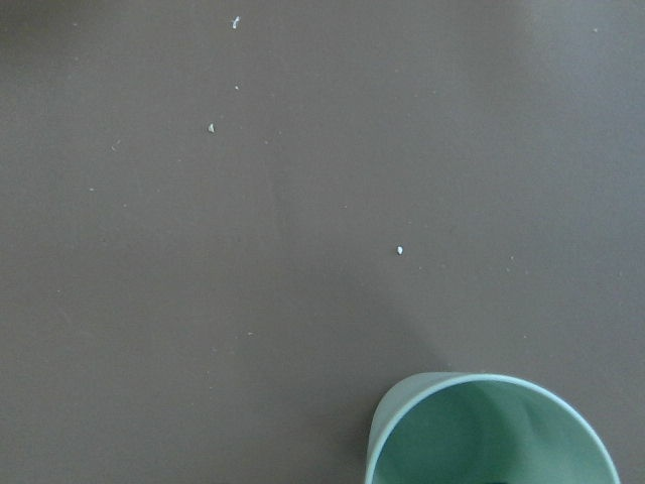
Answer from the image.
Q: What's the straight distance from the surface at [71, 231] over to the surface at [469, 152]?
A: Straight line: 20.1 centimetres.
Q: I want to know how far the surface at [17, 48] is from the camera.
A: 24.3 centimetres or so.
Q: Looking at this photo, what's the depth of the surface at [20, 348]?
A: Roughly 22.2 centimetres from the viewpoint.
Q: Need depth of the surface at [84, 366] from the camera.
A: Approximately 22.0 centimetres.
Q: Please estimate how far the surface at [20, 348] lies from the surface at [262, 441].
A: The distance is about 12.3 centimetres.
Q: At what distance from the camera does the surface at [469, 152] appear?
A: About 23.5 centimetres from the camera.
